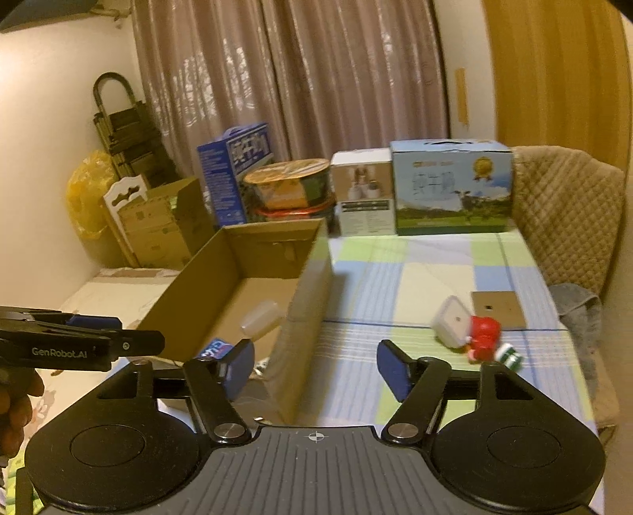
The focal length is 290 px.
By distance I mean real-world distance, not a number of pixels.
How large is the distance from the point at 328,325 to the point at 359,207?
0.992 feet

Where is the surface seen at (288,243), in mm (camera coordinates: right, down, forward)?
(-52, -58, 558)

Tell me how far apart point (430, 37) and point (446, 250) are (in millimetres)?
1215

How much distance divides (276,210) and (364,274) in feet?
0.858

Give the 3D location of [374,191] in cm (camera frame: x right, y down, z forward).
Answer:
(12.7, -18.3, 62.8)

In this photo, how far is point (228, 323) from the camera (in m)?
0.526

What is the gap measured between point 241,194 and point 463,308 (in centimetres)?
55.1

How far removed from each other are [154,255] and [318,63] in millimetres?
1321

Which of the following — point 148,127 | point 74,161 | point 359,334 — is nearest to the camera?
point 359,334

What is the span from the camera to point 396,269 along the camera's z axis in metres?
0.574

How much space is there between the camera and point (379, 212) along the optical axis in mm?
656

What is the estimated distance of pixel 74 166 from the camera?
122.8 centimetres

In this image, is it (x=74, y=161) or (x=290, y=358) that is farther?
(x=74, y=161)

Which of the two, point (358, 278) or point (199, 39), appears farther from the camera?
point (199, 39)

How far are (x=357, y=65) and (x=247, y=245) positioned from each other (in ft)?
4.084

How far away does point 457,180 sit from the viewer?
56.2 cm

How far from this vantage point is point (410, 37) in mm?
1089

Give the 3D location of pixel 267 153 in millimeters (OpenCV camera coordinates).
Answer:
(-138, -345, 788)

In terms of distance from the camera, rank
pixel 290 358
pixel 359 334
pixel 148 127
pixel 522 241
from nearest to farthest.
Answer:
1. pixel 290 358
2. pixel 359 334
3. pixel 522 241
4. pixel 148 127

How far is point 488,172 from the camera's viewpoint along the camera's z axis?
0.535 meters

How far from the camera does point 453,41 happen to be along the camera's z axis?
79.4 centimetres

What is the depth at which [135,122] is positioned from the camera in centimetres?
157.9

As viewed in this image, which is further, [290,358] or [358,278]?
[358,278]
